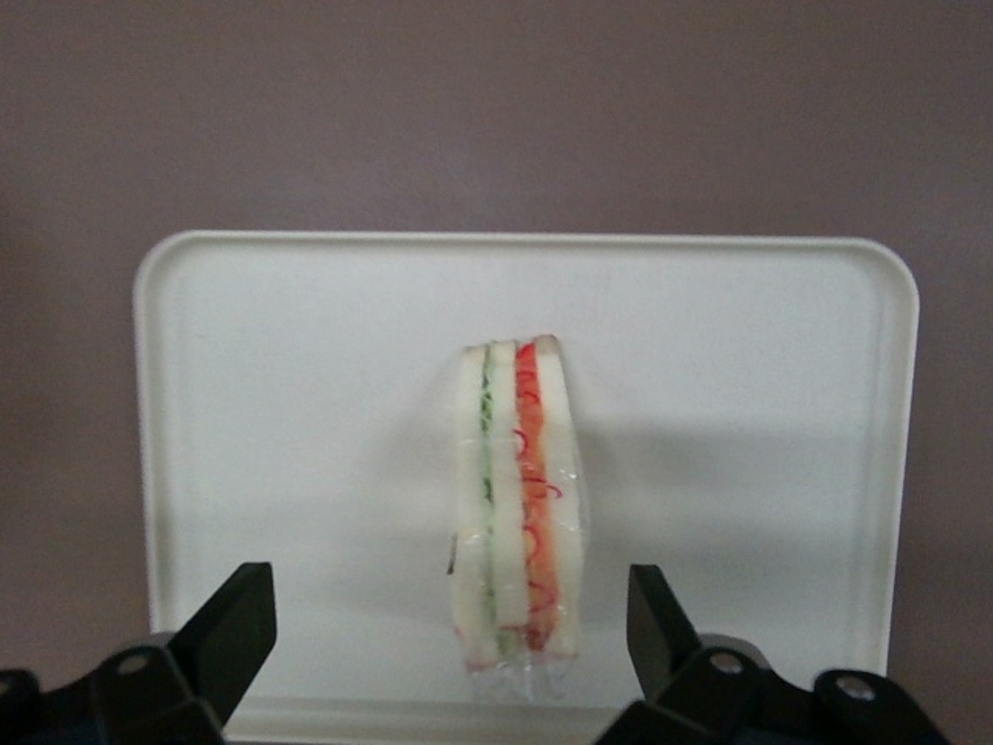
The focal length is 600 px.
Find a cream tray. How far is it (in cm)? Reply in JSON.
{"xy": [281, 390], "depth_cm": 30.3}
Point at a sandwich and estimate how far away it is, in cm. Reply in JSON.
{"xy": [520, 503], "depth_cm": 23.6}
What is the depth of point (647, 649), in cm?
12.7
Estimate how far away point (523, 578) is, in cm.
21.9
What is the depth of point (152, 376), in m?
0.304
